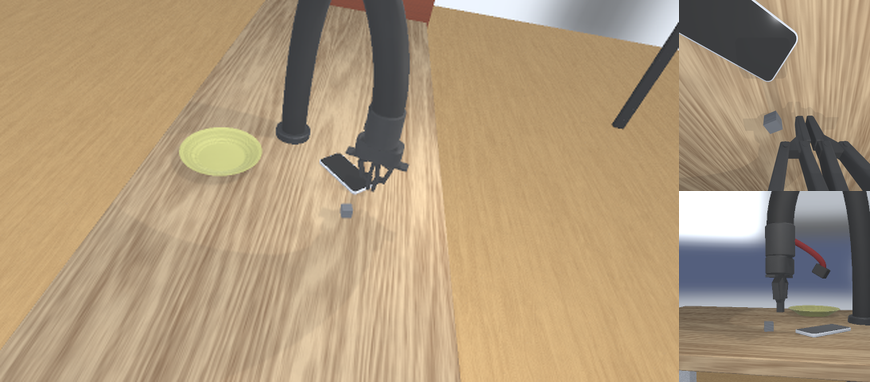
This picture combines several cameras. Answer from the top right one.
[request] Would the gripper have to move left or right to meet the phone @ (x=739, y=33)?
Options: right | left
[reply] left
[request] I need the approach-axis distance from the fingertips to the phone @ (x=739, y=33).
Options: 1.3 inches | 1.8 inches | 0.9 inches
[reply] 1.8 inches
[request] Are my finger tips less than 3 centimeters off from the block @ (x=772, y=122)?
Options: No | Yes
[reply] No
